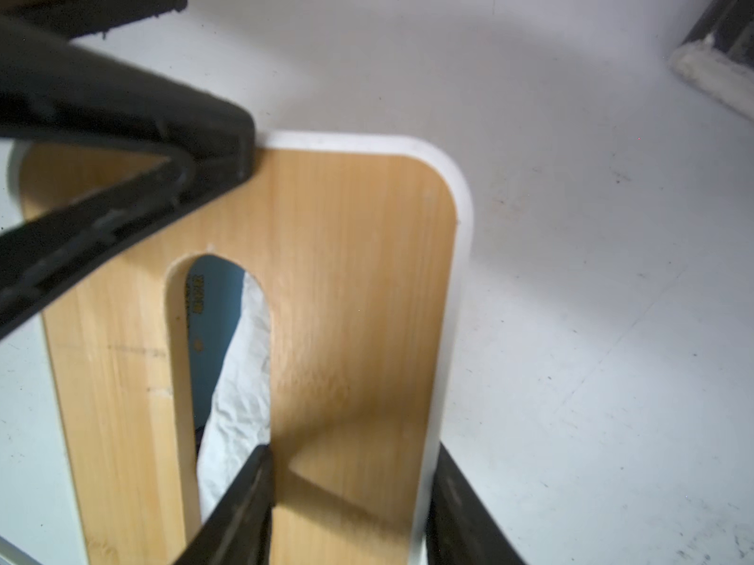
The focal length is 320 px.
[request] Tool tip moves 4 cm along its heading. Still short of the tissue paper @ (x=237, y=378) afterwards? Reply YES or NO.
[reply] NO
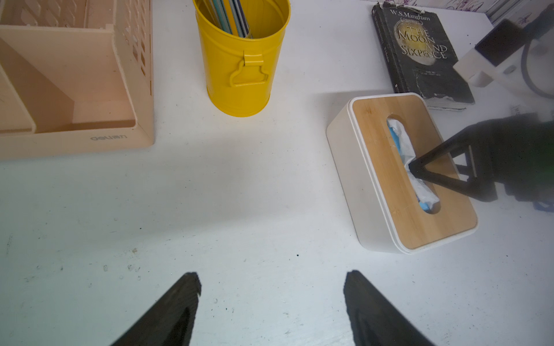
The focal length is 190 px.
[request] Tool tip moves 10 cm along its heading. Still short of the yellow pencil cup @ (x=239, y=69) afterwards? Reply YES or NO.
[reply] YES
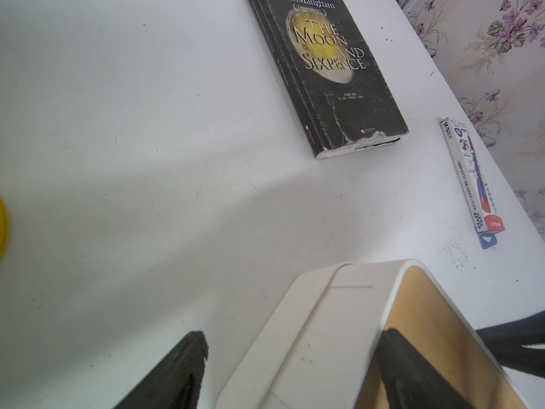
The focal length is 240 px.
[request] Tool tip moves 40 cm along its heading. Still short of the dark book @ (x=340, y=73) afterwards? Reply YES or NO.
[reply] NO
